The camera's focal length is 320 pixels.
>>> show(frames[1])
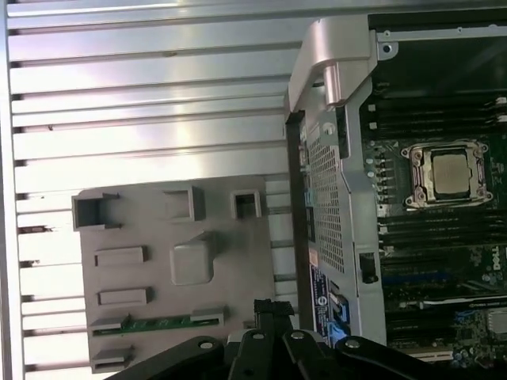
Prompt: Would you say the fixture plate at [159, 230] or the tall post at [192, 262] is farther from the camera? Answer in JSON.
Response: {"answer": "fixture plate"}

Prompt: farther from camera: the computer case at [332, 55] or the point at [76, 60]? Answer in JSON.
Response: {"answer": "point at [76, 60]"}

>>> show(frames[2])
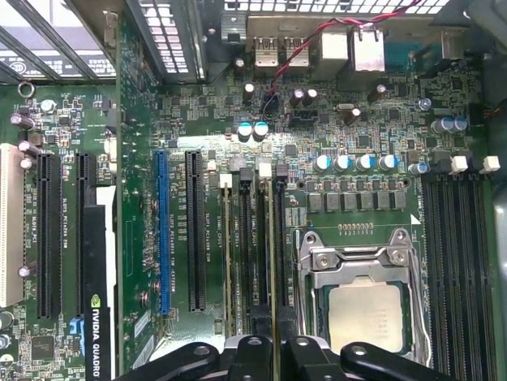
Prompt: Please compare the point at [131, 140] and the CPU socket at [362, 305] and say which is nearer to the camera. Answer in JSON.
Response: {"answer": "point at [131, 140]"}

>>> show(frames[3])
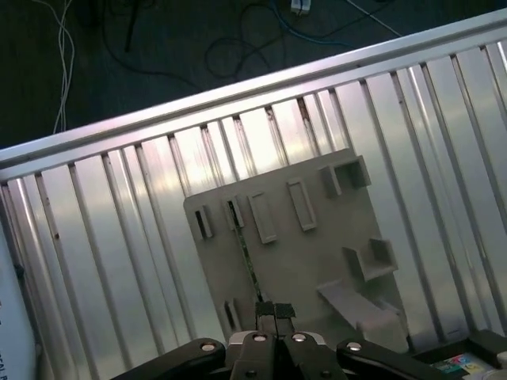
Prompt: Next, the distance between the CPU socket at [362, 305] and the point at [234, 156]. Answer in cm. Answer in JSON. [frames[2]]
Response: {"answer_cm": 11.4}

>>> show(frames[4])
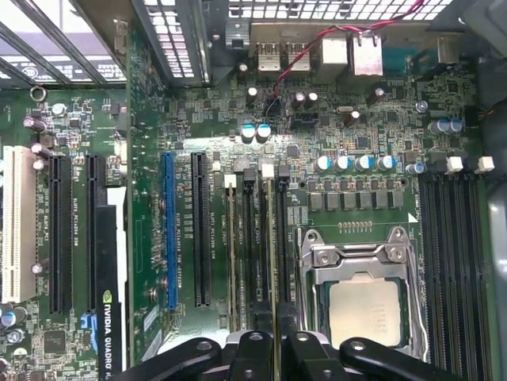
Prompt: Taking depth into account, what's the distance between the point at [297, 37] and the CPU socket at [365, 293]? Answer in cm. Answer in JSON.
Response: {"answer_cm": 15.4}

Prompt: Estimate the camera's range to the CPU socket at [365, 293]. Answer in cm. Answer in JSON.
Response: {"answer_cm": 18.7}

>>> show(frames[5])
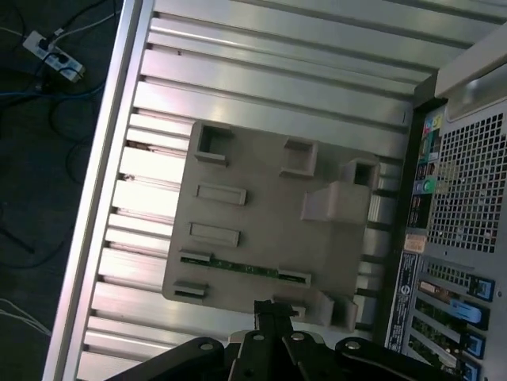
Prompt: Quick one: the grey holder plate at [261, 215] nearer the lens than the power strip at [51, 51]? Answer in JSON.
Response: {"answer": true}

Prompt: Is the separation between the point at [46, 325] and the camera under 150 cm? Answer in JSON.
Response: {"answer": true}

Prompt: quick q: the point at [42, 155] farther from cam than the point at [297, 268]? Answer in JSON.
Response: {"answer": true}

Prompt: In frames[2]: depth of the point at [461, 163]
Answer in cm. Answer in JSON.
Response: {"answer_cm": 18.4}

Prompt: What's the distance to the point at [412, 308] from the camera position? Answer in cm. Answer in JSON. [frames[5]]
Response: {"answer_cm": 34.0}

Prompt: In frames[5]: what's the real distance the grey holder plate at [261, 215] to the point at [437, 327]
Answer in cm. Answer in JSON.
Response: {"answer_cm": 20.2}

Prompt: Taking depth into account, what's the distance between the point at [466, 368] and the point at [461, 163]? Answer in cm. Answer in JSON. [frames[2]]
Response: {"answer_cm": 12.3}

